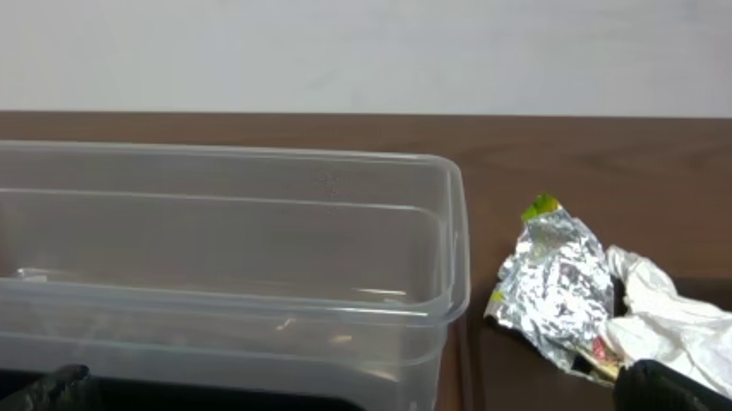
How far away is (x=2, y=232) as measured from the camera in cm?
37.6

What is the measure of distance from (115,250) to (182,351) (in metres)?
0.165

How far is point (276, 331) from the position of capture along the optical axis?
0.764 ft

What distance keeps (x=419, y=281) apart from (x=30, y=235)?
0.270 m

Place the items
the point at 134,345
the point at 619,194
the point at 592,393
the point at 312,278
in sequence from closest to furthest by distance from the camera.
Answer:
the point at 134,345 < the point at 592,393 < the point at 312,278 < the point at 619,194

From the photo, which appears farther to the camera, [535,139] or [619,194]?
[535,139]

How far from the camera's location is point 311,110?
2.063 feet

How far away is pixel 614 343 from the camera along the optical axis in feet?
0.973

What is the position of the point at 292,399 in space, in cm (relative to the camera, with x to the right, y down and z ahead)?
(-3.3, 8.6, 24.6)

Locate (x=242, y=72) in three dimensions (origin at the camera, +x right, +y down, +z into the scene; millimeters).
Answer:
(-137, -148, 612)

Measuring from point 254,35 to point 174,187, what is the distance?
0.294 meters

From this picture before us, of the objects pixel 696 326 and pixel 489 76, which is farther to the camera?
pixel 489 76

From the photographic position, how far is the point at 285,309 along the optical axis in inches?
8.69

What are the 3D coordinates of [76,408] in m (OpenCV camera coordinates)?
(-0.048, 0.033, 0.091)

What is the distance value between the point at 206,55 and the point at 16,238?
11.81 inches

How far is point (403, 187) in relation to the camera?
326 millimetres

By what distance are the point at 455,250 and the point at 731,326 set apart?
0.175 m

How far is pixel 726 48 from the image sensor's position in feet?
1.830

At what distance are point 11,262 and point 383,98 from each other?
387 mm

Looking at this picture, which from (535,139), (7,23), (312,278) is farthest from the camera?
(7,23)

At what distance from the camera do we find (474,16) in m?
0.559

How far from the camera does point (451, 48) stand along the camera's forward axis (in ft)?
1.897
